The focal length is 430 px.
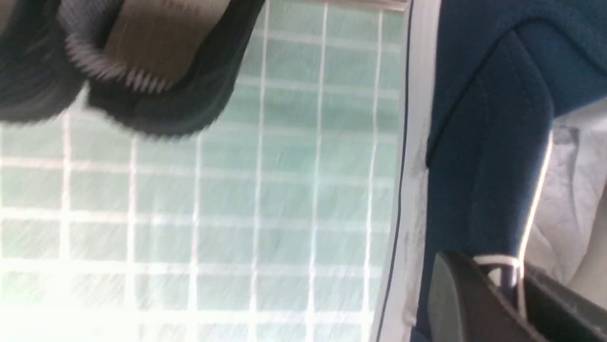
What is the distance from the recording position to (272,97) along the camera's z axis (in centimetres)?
35.3

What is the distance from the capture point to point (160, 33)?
32.9 cm

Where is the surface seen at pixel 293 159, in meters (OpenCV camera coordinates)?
(-0.010, -0.014, 0.357)

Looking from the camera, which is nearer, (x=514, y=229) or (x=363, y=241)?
(x=514, y=229)

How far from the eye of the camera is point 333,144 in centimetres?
36.3

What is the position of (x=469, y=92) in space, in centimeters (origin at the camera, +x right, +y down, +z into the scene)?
(5.1, -2.6, 13.4)

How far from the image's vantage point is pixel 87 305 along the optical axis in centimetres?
33.0

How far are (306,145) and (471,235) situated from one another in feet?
0.815

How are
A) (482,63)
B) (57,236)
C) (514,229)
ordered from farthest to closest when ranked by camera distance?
(57,236)
(482,63)
(514,229)

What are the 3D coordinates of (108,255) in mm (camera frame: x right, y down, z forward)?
(-153, 61, 333)

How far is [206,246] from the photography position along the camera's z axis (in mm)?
346

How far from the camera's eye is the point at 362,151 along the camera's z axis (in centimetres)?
36.7

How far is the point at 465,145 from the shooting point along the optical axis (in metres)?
0.130

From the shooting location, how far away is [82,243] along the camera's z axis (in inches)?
12.96

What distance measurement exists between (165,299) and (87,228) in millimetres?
81

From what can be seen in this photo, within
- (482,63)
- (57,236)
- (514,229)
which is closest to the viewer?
(514,229)

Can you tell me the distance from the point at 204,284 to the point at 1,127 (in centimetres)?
19.2

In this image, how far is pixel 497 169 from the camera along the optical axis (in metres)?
0.118

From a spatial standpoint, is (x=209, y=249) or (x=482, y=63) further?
(x=209, y=249)

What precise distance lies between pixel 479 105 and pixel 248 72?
249mm

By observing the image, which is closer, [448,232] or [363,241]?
[448,232]

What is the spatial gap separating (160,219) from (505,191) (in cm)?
28.3
